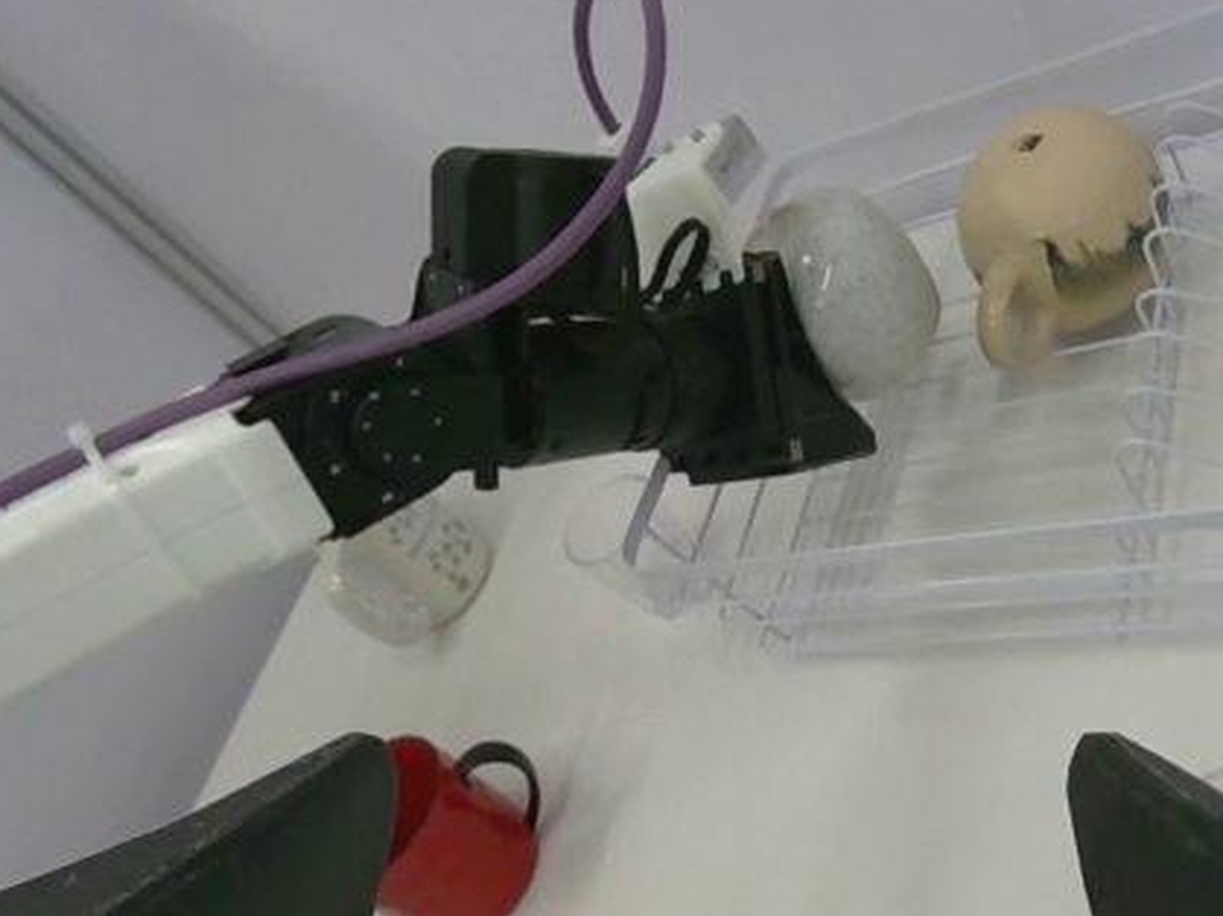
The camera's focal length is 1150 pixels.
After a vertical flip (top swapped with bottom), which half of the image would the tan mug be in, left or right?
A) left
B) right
B
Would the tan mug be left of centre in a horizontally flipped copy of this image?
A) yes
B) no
A
